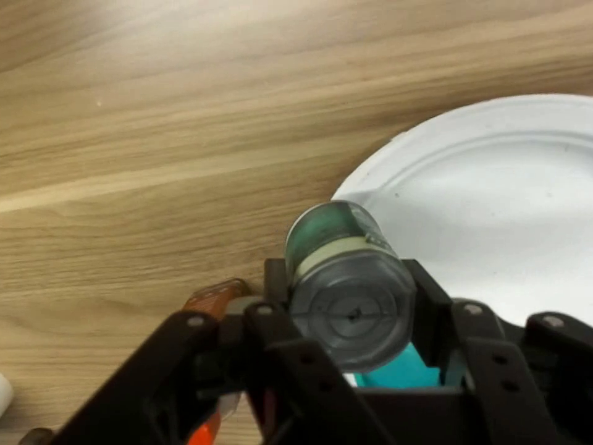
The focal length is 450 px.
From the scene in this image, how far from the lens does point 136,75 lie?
0.832 ft

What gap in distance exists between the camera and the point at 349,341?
0.152 meters

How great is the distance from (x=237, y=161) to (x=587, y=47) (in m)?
0.179

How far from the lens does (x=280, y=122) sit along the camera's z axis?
0.829 ft

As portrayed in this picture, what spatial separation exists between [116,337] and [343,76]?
0.810 ft

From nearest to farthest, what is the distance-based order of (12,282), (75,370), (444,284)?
(444,284)
(12,282)
(75,370)

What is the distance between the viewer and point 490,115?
0.217 metres

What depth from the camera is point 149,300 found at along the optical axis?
0.314 m

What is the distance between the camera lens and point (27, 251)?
31.4 cm

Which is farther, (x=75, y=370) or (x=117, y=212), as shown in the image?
(x=75, y=370)

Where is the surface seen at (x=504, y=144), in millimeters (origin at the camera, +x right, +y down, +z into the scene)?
(102, -38, 234)

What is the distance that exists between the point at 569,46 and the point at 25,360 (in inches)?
16.64

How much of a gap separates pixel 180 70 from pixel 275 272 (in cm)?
15.2

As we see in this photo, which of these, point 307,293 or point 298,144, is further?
point 298,144

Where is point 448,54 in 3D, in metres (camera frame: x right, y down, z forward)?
(0.073, -0.082, 0.229)

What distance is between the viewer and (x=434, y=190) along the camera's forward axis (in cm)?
25.3

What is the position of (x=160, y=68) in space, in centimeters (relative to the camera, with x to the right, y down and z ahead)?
(-7.6, -8.6, 25.0)

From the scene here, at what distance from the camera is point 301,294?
148 millimetres

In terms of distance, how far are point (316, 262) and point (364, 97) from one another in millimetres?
126

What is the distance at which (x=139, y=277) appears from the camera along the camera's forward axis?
30.7 centimetres

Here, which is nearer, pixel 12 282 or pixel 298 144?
pixel 298 144

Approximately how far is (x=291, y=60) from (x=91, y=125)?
0.129m

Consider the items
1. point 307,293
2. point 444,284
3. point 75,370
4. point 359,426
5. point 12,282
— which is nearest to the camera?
point 359,426
